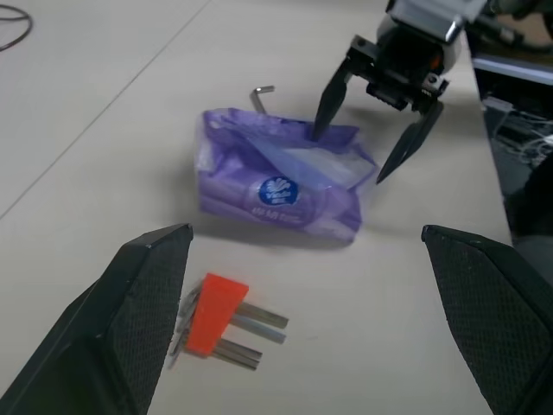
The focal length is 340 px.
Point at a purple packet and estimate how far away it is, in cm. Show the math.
Location: (262, 170)
Opposite edges: (195, 159), (370, 187)
Span in pixels = √((370 − 195)² + (187 − 159)²) = 177 px
Actual span ≈ 12.3 cm
Depth = focal length × actual span ÷ span in pixels = 340 × 12.3 ÷ 177 = 23.6 cm
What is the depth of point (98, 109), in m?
0.34
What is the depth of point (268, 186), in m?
0.23
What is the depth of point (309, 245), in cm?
25.0
